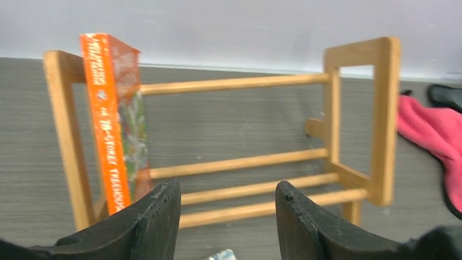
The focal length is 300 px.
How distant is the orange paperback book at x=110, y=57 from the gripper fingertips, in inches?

7.5 inches.

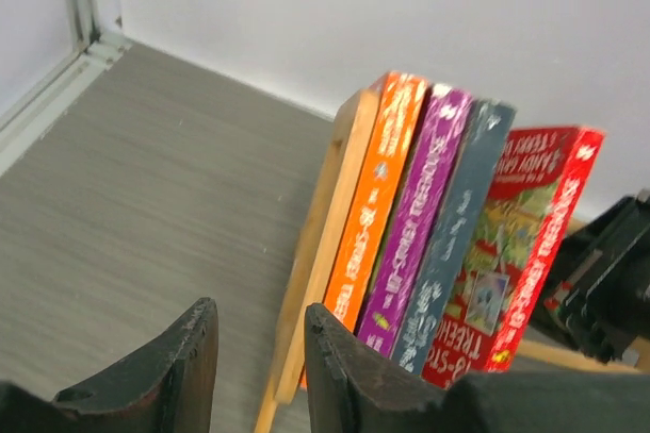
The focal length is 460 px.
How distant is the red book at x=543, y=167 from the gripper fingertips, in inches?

8.8 inches.

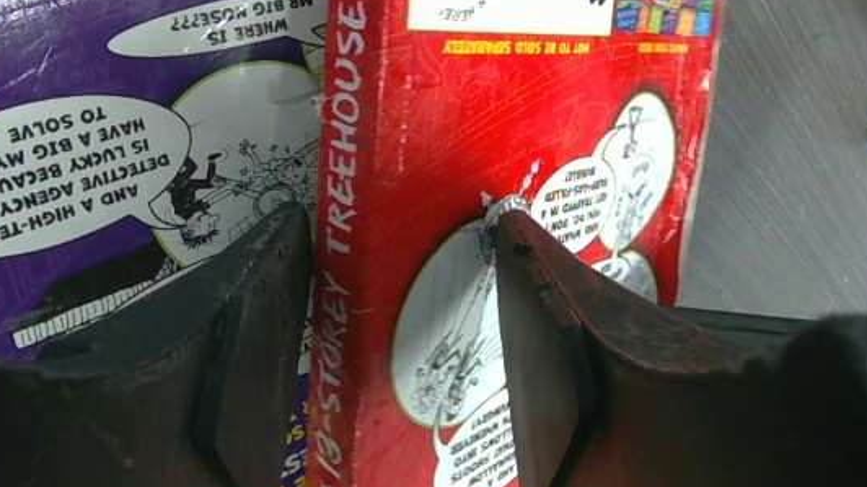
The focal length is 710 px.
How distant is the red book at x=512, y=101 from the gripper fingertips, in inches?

1.4 inches.

